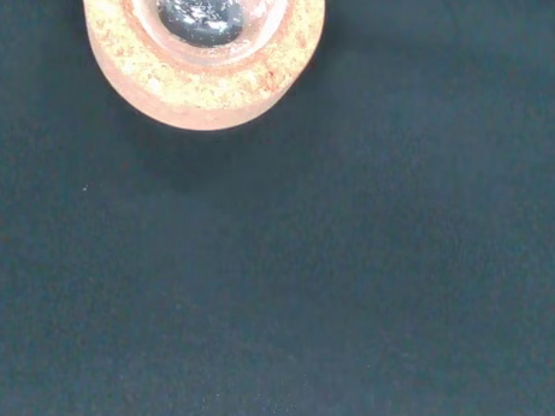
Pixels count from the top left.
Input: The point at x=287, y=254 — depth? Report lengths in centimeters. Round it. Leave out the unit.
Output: 26
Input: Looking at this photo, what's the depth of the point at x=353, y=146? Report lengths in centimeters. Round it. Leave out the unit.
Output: 27
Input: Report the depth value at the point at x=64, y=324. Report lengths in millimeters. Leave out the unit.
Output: 242
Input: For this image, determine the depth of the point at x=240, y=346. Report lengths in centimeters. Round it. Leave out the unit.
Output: 25
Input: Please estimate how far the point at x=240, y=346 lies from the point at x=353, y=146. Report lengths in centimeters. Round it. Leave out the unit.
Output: 8
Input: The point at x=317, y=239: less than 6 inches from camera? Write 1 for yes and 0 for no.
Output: 0
